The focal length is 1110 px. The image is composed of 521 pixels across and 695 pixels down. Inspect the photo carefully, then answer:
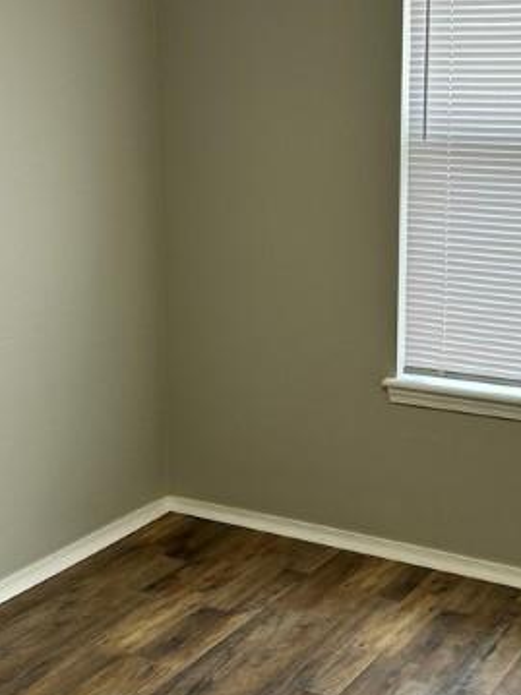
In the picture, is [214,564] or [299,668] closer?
[299,668]

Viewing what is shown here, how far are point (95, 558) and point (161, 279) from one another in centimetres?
98

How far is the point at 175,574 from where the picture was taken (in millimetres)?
3523

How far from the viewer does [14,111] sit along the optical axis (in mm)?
3249

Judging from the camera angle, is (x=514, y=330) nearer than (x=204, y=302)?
Yes

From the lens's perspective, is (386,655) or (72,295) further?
(72,295)

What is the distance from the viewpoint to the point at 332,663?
9.70ft

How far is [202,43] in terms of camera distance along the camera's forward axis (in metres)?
3.66

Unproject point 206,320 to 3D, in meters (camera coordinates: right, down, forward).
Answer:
(-0.19, -0.09, 3.85)

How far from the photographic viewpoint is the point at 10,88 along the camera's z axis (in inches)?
127

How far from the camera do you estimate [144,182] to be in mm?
3774

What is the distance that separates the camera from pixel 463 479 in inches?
135

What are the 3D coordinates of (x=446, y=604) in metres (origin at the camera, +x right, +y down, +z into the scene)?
(0.55, 0.76, 3.25)

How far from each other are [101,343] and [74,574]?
74 cm

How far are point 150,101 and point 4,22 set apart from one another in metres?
0.68

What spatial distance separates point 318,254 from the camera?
140 inches

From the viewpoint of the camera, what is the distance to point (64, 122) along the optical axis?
3.43 m

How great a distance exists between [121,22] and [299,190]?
2.59 feet

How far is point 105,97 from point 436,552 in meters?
1.79

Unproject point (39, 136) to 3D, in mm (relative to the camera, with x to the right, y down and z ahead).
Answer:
(-653, -628, 3344)

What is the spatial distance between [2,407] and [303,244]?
1.06 metres
